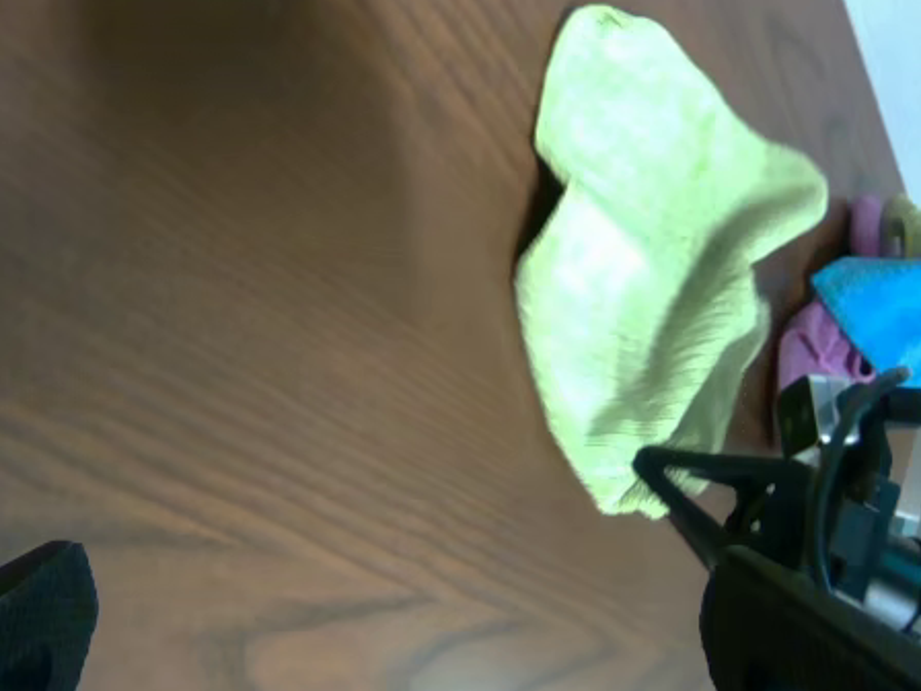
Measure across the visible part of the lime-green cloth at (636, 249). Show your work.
Actual size ≈ 21.7 cm
Edge pixels: (555, 435), (709, 82)
Size in pixels = sqrt((709 - 555)^2 + (435 - 82)^2) = 385 px
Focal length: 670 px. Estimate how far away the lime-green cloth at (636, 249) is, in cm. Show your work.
Depth = focal length * actual size / size in pixels = 670 * 21.7 / 385 = 37.8 cm
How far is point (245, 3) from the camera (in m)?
0.214
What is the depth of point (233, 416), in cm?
23.2
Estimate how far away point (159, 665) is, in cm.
22.7
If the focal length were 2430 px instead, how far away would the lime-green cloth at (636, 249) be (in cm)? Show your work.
Depth = focal length * actual size / size in pixels = 2430 * 21.7 / 385 = 137.0 cm
